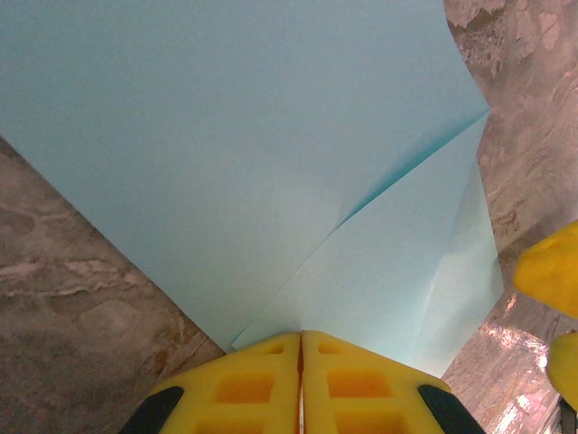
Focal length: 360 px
1. Should the jaws be shifted right to match up with the paper @ (215, 133)? Return a boolean.
false
